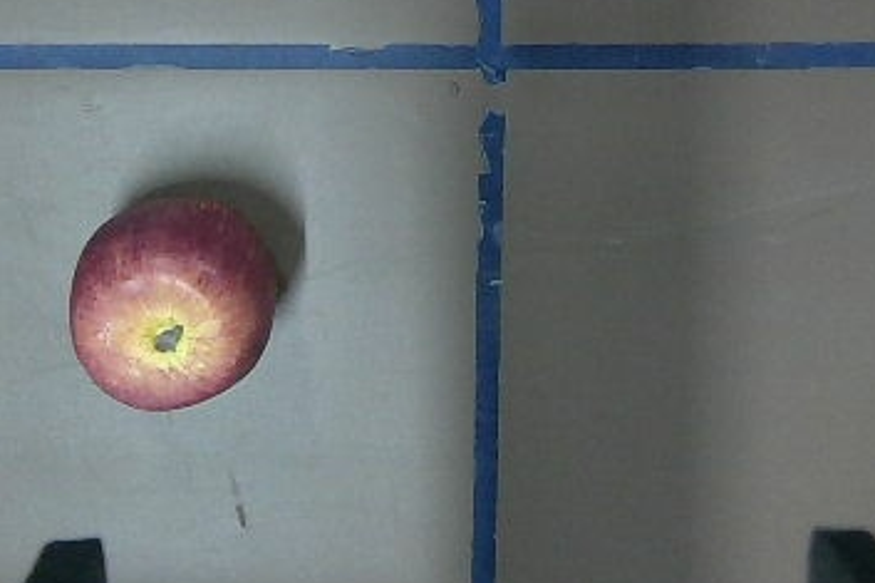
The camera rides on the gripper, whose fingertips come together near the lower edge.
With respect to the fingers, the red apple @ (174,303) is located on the left.
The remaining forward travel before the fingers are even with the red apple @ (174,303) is 24 cm.
